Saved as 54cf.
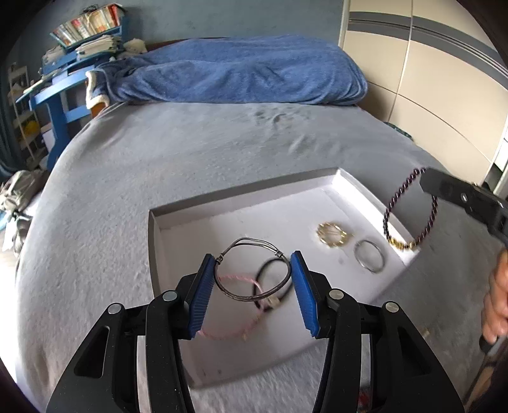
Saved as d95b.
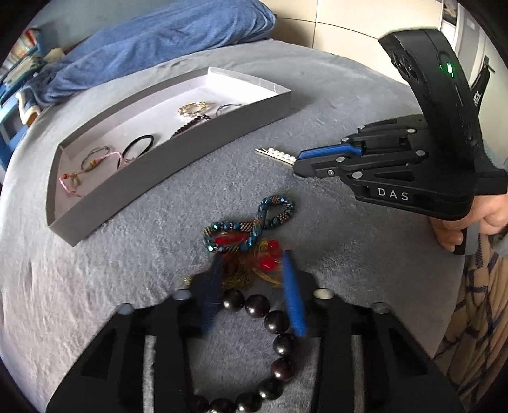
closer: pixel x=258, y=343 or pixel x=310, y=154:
pixel x=258, y=343
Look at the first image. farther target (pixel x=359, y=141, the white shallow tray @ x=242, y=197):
pixel x=359, y=141
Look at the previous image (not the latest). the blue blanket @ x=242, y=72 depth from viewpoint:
69.9 centimeters
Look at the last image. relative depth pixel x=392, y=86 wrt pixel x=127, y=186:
26.9 centimeters
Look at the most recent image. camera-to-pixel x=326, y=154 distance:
15.6 centimeters
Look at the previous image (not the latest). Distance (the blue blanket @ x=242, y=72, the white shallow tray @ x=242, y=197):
73.4 centimeters
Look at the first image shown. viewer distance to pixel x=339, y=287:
18.8 centimeters
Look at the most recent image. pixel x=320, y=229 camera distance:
13.7 centimeters
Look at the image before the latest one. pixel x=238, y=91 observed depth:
73.1 centimeters
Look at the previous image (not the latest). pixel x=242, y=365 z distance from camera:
12.8 centimeters
